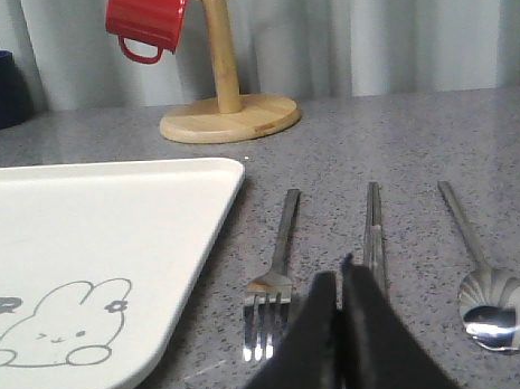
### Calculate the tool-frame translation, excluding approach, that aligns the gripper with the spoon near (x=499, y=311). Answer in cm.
right: 7.4 centimeters and down: 8.7 centimeters

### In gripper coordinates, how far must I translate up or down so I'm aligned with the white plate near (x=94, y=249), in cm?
down: 10.8 centimeters

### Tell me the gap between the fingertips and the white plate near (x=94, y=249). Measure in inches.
about 11.2 inches

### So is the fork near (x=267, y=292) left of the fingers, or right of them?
left

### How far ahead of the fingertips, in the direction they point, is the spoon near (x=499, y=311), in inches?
about 4.8 inches

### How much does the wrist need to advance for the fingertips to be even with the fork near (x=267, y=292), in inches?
about 5.3 inches

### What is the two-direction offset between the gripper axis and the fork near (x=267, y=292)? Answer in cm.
left: 3.6 centimeters and down: 8.6 centimeters

